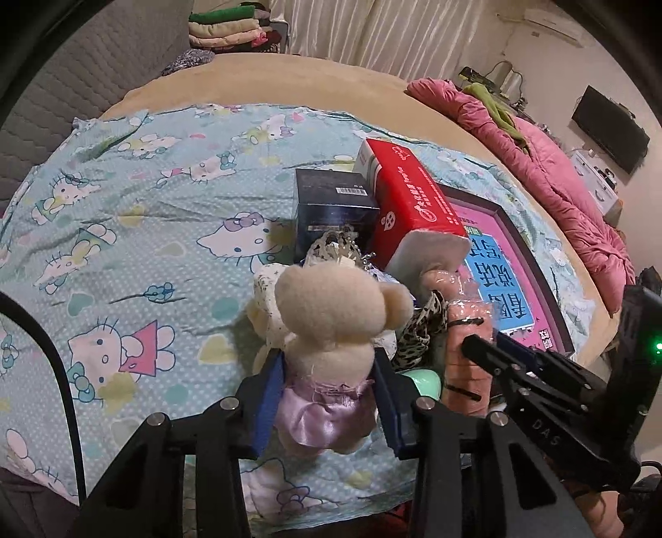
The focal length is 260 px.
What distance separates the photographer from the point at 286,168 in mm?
340

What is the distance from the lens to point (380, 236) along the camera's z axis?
0.744 feet

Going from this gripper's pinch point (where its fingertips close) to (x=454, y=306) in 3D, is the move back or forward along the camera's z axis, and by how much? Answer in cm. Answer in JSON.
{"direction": "forward", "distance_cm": 3.5}

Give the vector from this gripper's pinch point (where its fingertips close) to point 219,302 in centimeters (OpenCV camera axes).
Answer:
(-9.2, -2.4, 7.0)

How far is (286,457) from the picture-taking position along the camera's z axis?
0.148 meters

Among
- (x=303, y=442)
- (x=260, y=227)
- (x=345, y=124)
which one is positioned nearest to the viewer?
(x=303, y=442)

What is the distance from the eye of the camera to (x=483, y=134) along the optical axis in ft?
2.412

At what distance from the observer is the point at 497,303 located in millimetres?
279

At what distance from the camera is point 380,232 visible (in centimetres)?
22.5

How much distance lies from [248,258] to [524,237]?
1.580 feet

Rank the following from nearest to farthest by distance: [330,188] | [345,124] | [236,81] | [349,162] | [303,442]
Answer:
[303,442], [330,188], [349,162], [345,124], [236,81]

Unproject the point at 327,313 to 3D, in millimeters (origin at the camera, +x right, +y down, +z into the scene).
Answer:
(-1, 9, 98)

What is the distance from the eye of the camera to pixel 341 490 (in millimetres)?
151

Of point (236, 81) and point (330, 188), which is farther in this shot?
point (236, 81)

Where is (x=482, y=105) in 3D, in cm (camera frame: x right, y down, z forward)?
(65.3, -78.0, 71.6)

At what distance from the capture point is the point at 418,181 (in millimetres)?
231

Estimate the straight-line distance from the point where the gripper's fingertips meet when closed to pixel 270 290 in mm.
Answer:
55

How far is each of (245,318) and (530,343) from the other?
1.151 ft

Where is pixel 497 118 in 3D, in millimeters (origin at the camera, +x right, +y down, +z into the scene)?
(732, -739, 726)

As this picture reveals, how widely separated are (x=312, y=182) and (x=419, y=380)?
198 millimetres

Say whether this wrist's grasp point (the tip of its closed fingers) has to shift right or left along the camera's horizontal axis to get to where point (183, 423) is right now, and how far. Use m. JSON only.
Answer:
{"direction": "left", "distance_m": 0.048}

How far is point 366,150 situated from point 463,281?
18.4cm

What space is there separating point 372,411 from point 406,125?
728mm

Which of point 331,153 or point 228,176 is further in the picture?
point 331,153

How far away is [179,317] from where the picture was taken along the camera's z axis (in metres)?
0.184

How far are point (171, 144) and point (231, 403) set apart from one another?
44.0 centimetres
